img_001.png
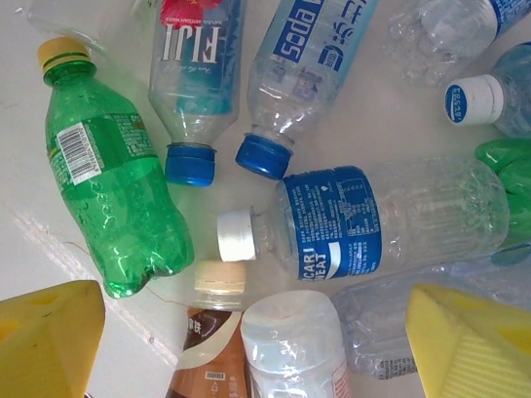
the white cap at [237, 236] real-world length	3 cm.
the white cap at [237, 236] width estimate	2 cm.
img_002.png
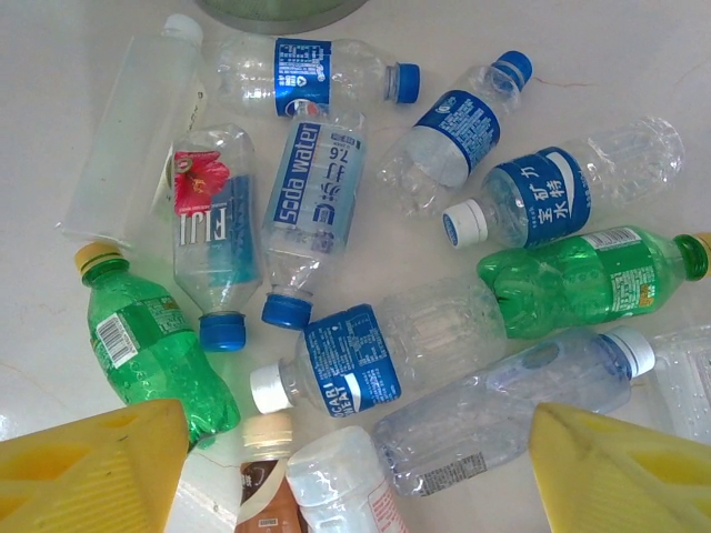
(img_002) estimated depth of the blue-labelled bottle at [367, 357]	26 cm.
